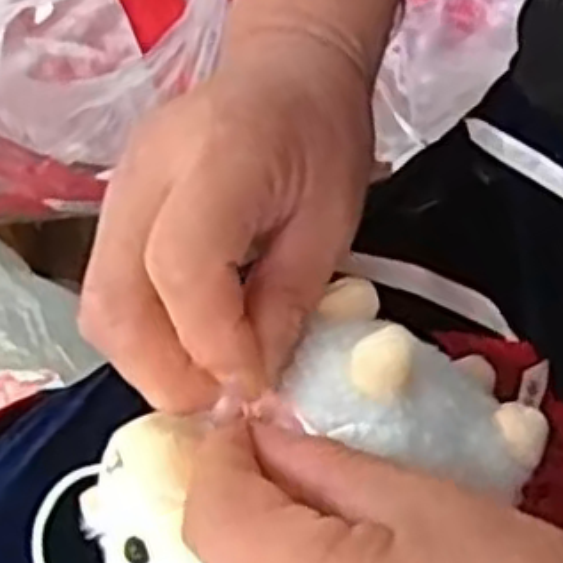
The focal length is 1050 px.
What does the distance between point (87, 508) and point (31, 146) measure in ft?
1.073

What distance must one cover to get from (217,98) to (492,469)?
0.131 m

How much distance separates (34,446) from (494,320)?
0.512ft

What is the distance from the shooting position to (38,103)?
1.905 ft

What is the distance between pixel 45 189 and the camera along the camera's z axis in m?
0.621

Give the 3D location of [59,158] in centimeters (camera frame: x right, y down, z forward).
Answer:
(-12.8, -7.1, 60.3)

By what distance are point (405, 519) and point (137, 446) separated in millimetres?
82

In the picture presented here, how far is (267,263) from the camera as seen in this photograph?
0.967 ft

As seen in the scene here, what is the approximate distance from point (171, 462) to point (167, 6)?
0.362m

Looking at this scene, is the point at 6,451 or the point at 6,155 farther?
the point at 6,155

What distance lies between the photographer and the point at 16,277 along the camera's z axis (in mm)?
607

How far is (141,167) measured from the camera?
0.282m

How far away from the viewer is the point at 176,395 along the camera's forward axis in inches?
11.28

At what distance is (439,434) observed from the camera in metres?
0.298

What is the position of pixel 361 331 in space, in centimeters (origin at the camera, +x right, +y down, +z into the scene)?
(2.3, 1.4, 30.3)

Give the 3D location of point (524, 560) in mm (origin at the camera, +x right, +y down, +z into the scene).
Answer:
(50, 57, 227)

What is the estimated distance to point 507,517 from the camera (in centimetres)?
24.0

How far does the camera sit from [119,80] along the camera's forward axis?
0.550m
